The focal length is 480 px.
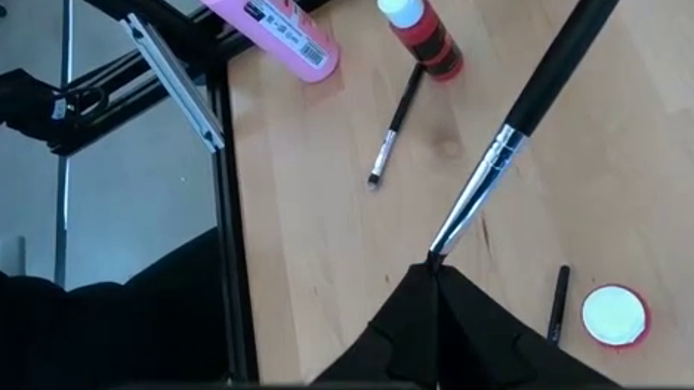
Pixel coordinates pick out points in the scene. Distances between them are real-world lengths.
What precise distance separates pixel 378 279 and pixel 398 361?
33.4 centimetres

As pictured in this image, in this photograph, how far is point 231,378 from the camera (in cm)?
44.2

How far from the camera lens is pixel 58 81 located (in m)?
2.564

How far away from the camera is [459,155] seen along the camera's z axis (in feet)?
1.256

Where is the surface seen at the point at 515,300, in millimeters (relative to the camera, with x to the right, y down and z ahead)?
(120, 75, 331)

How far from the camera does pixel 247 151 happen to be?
0.514m

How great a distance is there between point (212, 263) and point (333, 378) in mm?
462

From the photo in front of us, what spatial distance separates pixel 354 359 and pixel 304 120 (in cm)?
43.1

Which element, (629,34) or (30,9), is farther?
(30,9)

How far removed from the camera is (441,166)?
38.9 centimetres

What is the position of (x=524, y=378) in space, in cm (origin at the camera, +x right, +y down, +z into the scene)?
(2.2, 2.3, 5.8)

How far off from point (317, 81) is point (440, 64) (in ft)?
0.478

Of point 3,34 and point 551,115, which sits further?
point 3,34

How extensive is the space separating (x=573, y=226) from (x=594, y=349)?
0.083m

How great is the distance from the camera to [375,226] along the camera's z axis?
1.337 ft

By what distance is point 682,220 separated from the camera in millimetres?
288

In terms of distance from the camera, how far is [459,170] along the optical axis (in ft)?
1.244

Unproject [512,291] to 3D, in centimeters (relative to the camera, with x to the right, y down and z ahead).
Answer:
(11.9, 6.9, 33.4)

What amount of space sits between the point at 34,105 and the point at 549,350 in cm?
70.5

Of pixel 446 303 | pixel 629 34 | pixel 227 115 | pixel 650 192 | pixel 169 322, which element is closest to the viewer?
pixel 446 303

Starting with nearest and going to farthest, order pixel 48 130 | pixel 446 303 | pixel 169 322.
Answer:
1. pixel 446 303
2. pixel 169 322
3. pixel 48 130

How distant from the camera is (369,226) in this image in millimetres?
411

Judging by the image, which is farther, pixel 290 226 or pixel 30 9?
pixel 30 9
